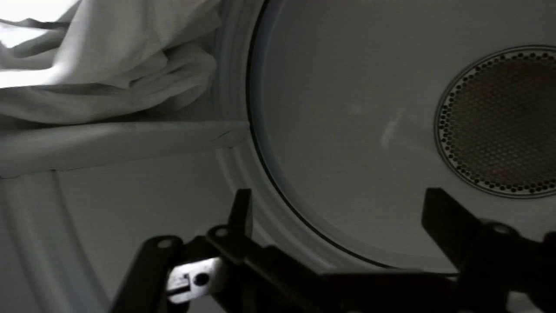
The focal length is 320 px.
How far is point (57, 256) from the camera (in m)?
0.34
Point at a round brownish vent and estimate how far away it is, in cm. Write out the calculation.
Location: (495, 121)
Edges: (495, 53), (495, 194)
Apparent size = 194 - 53 = 141 px
Real size ≈ 20.5 cm
Depth = focal length · real size / apparent size = 320 · 20.5 / 141 = 46.5 cm
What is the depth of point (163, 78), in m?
0.39
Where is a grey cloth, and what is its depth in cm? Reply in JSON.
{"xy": [95, 64], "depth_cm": 29.0}
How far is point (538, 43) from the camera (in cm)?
42.4
